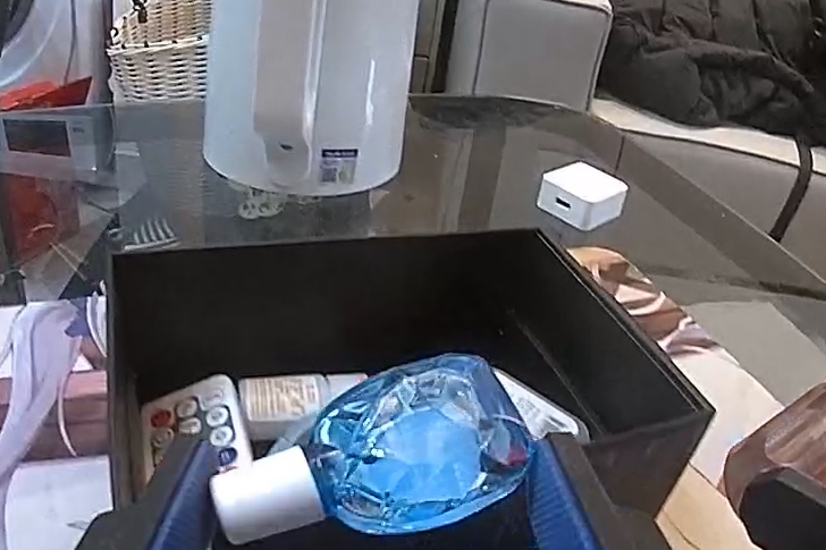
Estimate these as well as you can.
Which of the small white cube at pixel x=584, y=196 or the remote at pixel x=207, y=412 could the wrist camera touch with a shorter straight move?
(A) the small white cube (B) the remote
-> B
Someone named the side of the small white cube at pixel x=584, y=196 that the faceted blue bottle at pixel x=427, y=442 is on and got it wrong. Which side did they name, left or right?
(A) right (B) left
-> A
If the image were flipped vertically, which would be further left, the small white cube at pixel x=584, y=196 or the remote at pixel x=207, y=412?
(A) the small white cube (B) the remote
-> B
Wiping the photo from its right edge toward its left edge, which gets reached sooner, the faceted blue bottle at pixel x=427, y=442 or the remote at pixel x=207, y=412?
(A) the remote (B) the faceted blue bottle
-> B
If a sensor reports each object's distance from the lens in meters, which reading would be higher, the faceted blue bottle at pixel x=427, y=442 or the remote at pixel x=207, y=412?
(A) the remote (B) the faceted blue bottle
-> A
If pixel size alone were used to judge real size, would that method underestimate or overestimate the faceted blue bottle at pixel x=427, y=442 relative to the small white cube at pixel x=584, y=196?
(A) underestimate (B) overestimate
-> B
